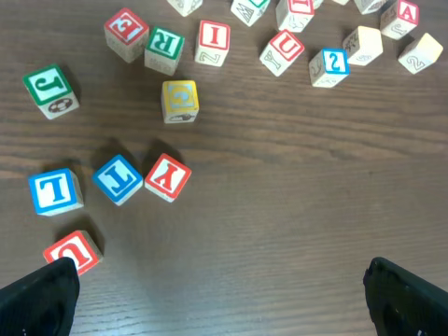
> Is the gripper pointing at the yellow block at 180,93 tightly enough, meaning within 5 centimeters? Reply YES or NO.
YES.
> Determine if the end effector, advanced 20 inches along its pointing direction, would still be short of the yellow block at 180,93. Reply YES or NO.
NO.
